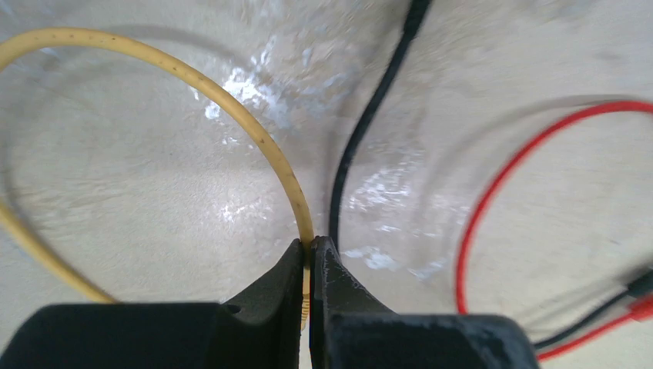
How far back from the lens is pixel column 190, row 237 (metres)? About 0.196 m.
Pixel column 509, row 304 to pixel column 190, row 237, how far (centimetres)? About 23.2 cm.
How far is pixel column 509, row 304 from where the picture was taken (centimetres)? About 24.8 cm.
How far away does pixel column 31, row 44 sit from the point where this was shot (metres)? About 0.142 m.
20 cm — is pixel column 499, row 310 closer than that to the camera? No.
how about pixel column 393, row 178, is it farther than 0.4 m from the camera No.
